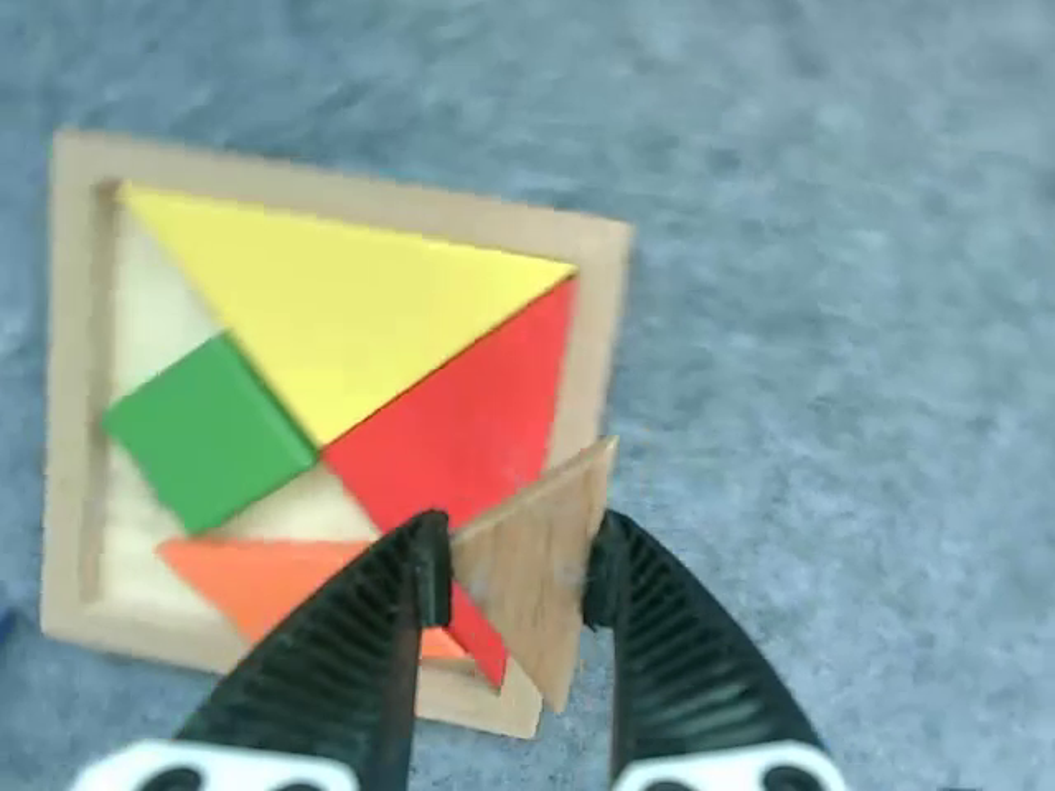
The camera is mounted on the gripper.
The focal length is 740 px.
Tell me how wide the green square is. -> Around 0.035 m.
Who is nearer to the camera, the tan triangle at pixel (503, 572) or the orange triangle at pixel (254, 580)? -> The tan triangle.
